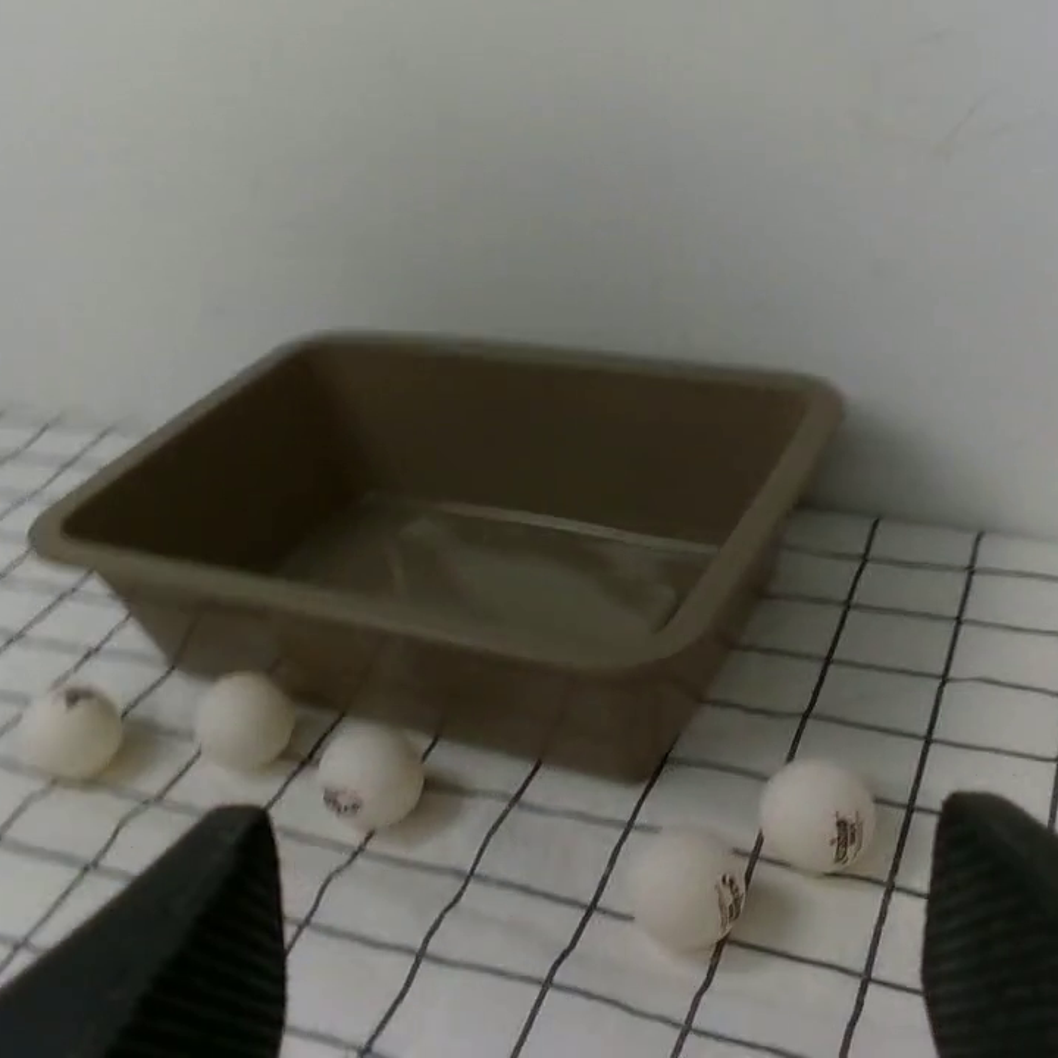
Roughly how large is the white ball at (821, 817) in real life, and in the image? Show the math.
Physical size ≈ 4.0 cm
Edges: (760, 817), (875, 817)
Size in pixels = 875 − 760 = 115 px
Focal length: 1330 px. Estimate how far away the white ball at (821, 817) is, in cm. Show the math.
Depth = focal length × physical size ÷ size in pixels = 1330 × 4.0 ÷ 115 = 46.3 cm
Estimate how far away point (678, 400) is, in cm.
62.5
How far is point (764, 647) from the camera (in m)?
0.59
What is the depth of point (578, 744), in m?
0.51
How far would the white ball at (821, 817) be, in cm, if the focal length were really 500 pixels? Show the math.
Depth = focal length × physical size ÷ size in pixels = 500 × 4.0 ÷ 115 = 17.4 cm
